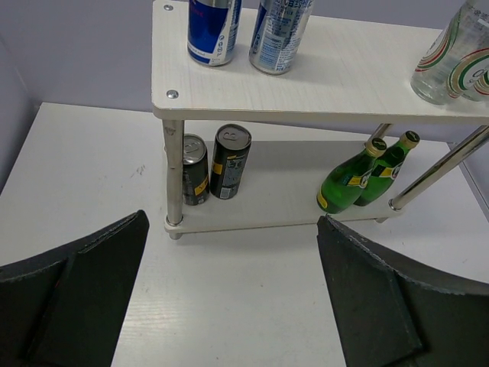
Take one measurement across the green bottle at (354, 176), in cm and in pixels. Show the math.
True size ≈ 5.4 cm
Endpoints: (341, 164), (364, 186)
Apparent size = √((364 - 341)² + (186 - 164)²) = 32 px
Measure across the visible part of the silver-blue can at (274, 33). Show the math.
True size ≈ 5.0 cm
Endpoints: (254, 29), (301, 39)
Apparent size = √((301 - 254)² + (39 - 29)²) = 48 px
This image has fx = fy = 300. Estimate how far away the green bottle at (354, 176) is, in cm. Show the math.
Depth = focal length × true size / apparent size = 300 × 5.4 / 32 = 50.6 cm
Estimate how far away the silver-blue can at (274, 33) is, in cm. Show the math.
Depth = focal length × true size / apparent size = 300 × 5.0 / 48 = 31.2 cm
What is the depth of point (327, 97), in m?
0.340
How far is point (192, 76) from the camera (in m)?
0.317
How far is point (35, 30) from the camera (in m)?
0.559
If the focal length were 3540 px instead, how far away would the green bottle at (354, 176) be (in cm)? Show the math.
Depth = focal length × true size / apparent size = 3540 × 5.4 / 32 = 597.4 cm
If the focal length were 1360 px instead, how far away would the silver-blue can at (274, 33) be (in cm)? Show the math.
Depth = focal length × true size / apparent size = 1360 × 5.0 / 48 = 141.7 cm
